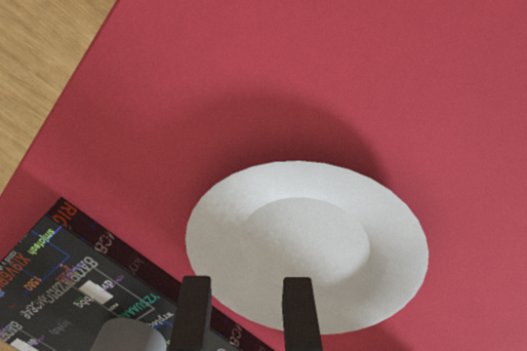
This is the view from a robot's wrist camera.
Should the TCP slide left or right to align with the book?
Left.

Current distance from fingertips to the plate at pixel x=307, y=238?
~11.8 centimeters.

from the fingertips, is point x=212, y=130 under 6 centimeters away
No.

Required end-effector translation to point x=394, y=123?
7.1 centimeters to the right, 2.6 centimeters up and 8.8 centimeters forward.

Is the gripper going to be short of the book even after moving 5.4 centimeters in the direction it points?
Yes.

